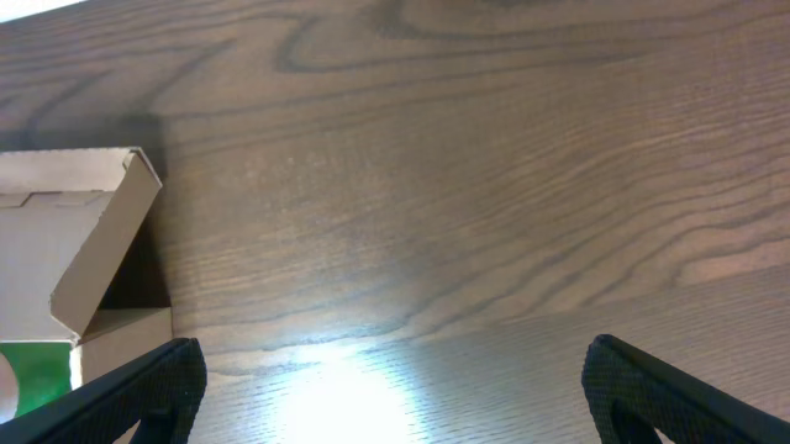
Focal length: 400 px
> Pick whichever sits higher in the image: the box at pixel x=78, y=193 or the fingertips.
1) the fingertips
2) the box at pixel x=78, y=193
2
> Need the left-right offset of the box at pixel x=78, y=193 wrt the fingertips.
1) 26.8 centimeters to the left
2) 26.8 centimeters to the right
1
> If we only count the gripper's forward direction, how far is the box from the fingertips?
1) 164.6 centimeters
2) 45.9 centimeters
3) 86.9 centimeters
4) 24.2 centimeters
4
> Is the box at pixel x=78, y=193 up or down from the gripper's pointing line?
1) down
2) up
1
